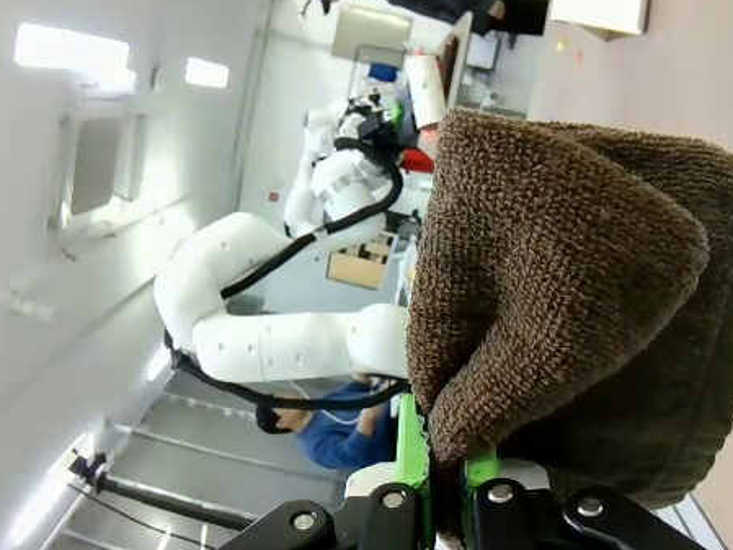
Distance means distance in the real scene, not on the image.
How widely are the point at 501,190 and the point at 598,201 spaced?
0.016 metres

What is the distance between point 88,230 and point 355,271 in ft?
5.104

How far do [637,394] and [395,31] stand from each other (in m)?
5.884

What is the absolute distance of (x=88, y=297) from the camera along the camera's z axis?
329.9cm

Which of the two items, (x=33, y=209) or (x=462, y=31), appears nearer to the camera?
(x=462, y=31)

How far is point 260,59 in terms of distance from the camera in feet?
18.624

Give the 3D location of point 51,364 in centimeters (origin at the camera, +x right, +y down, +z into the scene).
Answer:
(-173.1, 51.0, 295.6)

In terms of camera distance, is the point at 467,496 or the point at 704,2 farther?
the point at 704,2

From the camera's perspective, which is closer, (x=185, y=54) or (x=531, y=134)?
(x=531, y=134)

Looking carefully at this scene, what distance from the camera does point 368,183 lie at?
1.091m

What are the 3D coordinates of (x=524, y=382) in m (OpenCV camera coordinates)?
(0.027, 0.019, 0.099)

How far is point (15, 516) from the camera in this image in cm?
270.8

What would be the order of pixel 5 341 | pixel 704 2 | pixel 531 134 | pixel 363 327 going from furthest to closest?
pixel 5 341 > pixel 363 327 > pixel 704 2 > pixel 531 134

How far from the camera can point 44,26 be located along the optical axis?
2174mm

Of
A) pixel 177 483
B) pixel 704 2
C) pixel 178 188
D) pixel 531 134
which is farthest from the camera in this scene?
pixel 178 188

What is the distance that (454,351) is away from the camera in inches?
4.30

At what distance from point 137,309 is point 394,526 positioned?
4379 mm

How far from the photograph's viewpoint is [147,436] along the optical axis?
4.150 metres

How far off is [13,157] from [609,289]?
2.696m

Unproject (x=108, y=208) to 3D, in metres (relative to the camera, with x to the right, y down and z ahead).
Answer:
(-1.550, -0.399, 3.347)

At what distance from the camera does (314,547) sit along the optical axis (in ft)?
0.298

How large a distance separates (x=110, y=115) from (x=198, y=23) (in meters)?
1.314

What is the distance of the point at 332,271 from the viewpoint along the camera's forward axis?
3416 millimetres
